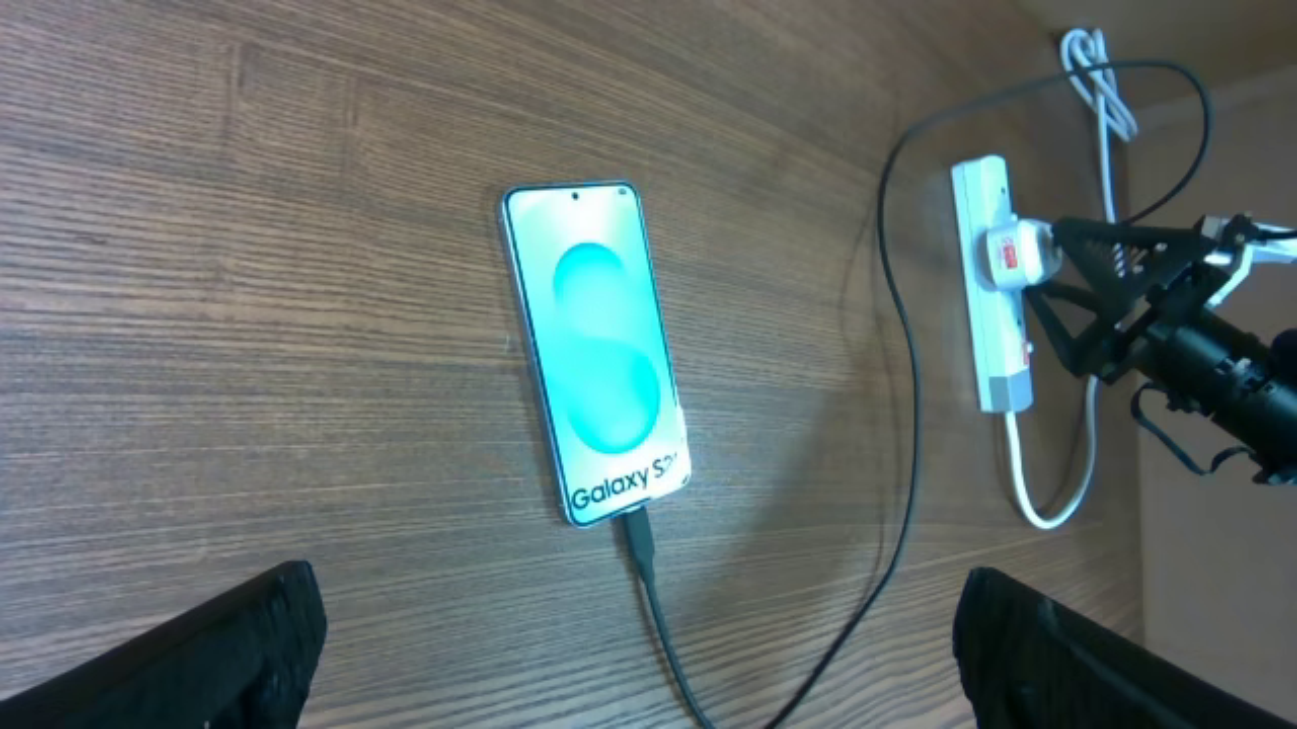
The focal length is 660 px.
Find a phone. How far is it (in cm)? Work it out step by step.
Position in the image: (574, 223)
Edges: (565, 184), (631, 509)
Apparent size = sqrt((631 - 565)**2 + (509 - 184)**2) = 332 px
Actual size ~ 14.6 cm
Depth = focal length * actual size / apparent size = 660 * 14.6 / 332 = 29.0 cm
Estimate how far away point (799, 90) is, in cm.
40.0
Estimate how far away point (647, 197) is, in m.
0.321
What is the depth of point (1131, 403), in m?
0.748
